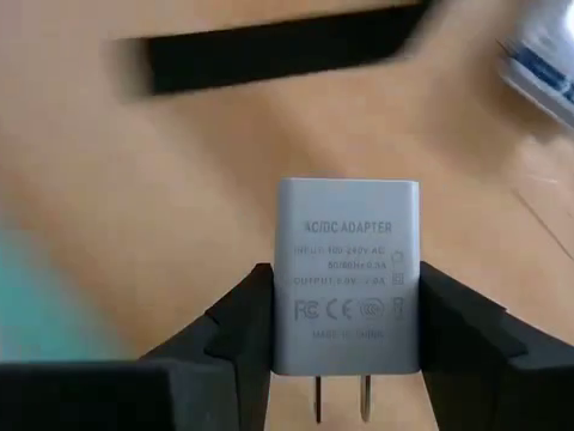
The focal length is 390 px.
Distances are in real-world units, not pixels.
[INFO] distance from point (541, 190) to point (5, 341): 23.4 cm
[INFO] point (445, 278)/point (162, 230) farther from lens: point (162, 230)
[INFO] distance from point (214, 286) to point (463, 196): 11.7 cm
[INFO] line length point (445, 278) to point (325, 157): 8.7 cm
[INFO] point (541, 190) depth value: 18.3 cm
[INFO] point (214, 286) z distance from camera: 15.1 cm
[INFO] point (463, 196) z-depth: 17.4 cm
